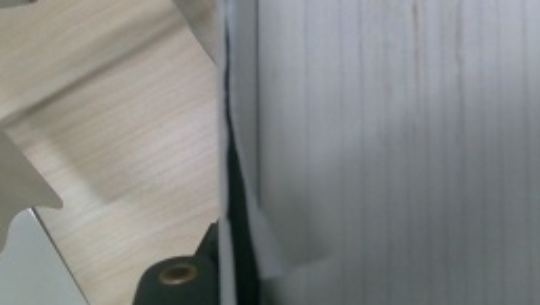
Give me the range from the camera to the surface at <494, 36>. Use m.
Approx. 0.064 metres.
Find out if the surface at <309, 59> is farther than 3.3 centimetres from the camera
Yes.
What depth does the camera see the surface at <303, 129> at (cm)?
Approx. 7.0 centimetres.
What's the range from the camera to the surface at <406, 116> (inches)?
Approx. 2.6 inches.
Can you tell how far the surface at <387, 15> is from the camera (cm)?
Approx. 6.8 centimetres.
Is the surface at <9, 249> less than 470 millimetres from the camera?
Yes.
